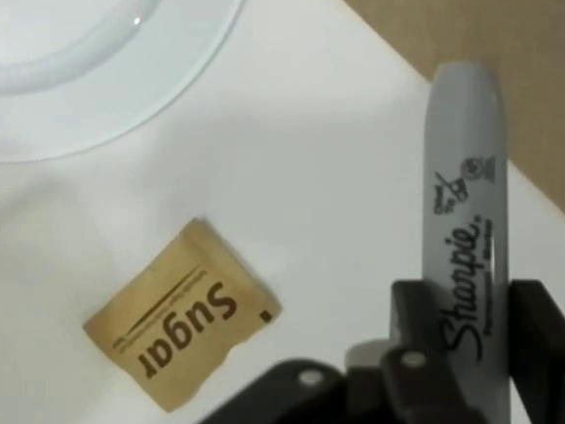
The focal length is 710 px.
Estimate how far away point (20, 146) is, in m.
0.254
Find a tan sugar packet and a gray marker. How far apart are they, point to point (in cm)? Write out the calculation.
Tan sugar packet: pixel (194, 307), depth ~ 26.7 cm
Gray marker: pixel (467, 127), depth ~ 17.0 cm
Offset in the image plane ~ 9.8 cm
Depth offset = 26.7 - 17.0 = 9.7 cm
Straight-line distance = sqrt(offset in the image plane**2 + depth offset**2) = sqrt(9.8**2 + 9.7**2) = 13.8 cm
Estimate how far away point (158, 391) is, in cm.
27.7
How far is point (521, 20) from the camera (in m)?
0.249
